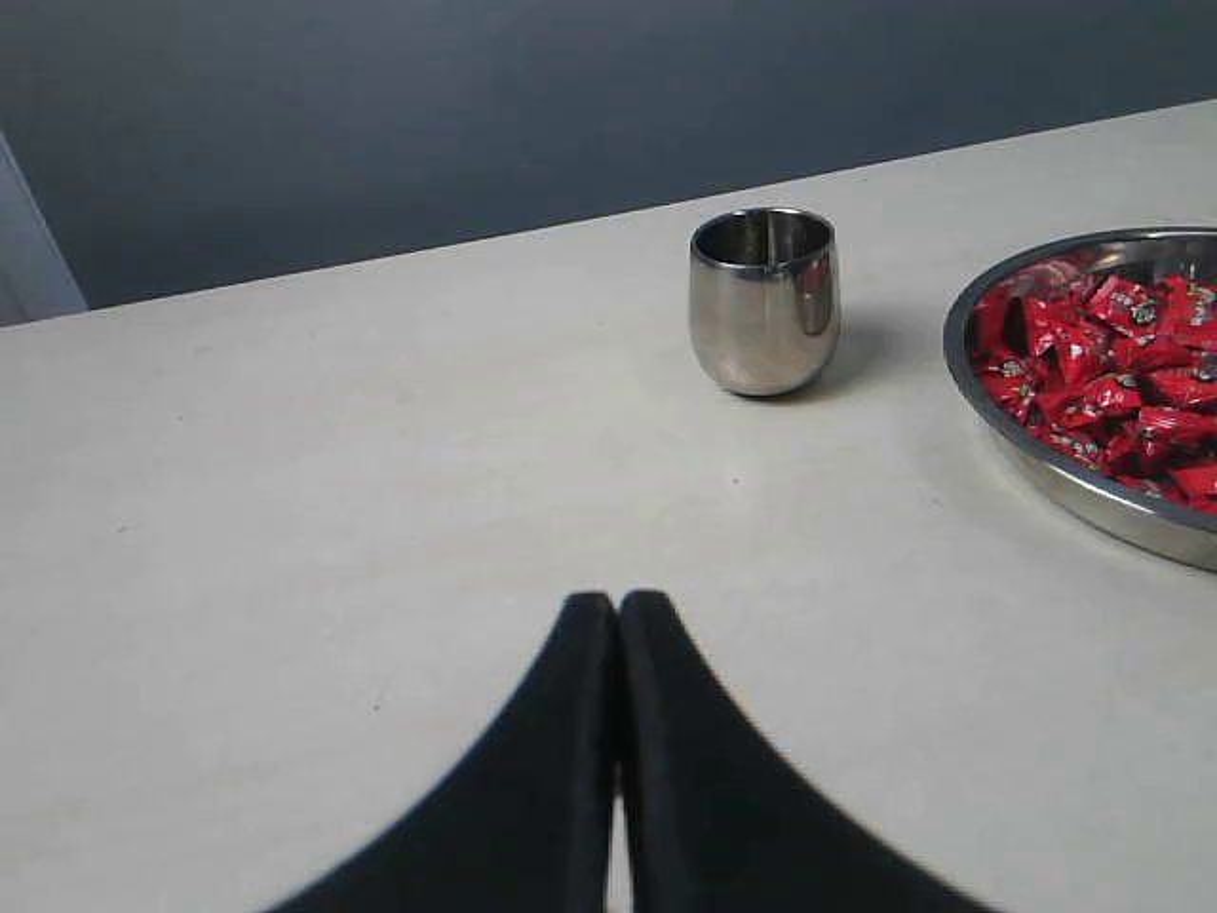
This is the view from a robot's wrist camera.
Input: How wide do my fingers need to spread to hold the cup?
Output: Around 74 mm, I'd say.
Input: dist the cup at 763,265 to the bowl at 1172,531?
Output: ~223 mm
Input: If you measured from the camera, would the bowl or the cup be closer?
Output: Pretty sure it's the bowl.
